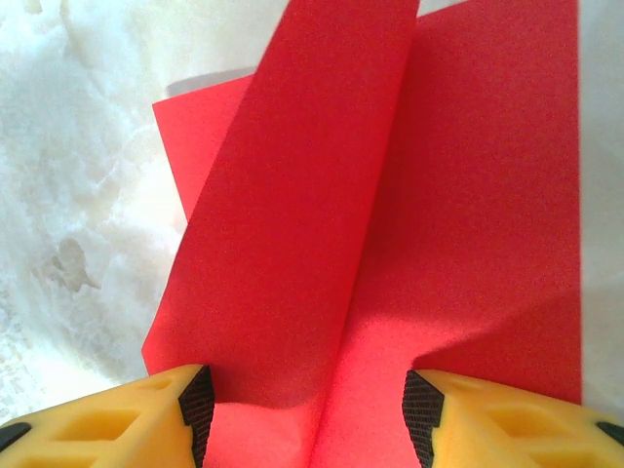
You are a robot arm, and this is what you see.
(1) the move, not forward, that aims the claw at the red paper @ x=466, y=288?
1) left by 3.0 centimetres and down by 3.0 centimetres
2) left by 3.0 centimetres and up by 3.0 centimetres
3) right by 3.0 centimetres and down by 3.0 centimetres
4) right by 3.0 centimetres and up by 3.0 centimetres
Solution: 4) right by 3.0 centimetres and up by 3.0 centimetres
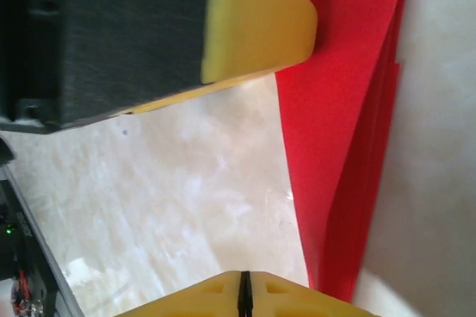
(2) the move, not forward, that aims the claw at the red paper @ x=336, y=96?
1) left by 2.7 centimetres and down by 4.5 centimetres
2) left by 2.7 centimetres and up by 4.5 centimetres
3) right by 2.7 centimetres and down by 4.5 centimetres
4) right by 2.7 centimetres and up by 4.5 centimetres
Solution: 4) right by 2.7 centimetres and up by 4.5 centimetres
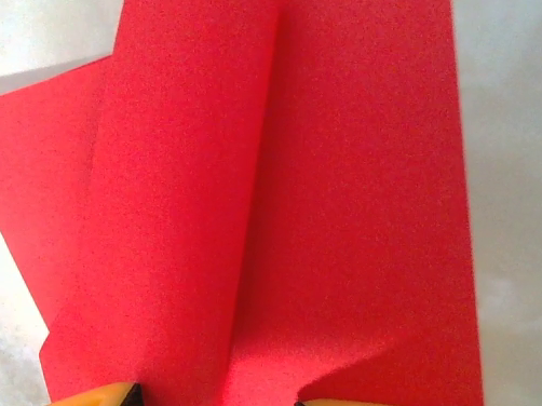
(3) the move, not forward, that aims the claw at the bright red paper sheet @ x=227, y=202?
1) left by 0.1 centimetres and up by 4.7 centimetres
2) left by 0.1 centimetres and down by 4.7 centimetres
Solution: 1) left by 0.1 centimetres and up by 4.7 centimetres
